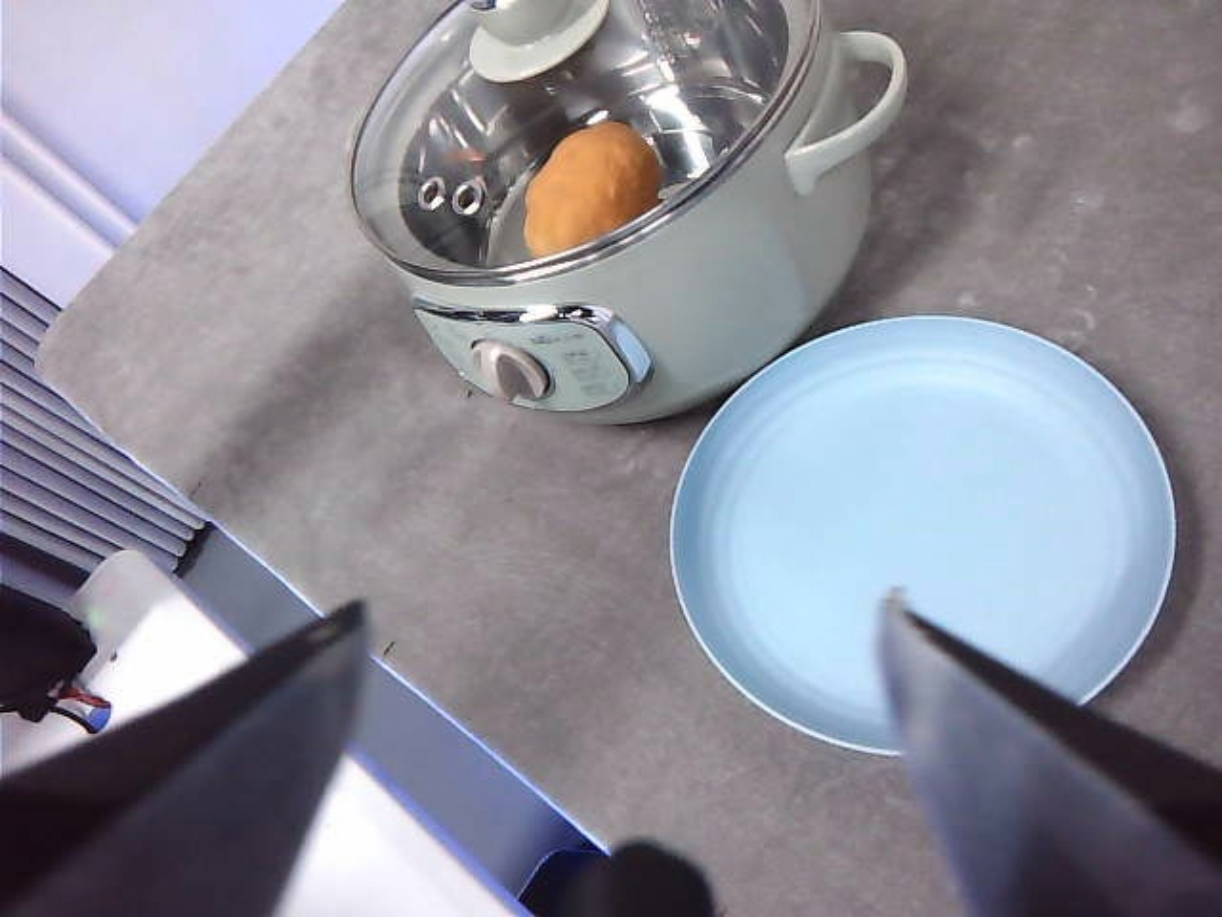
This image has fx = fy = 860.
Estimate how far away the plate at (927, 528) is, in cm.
34.3
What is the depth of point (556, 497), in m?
0.465
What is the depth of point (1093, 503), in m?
0.351
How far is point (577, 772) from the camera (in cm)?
38.5
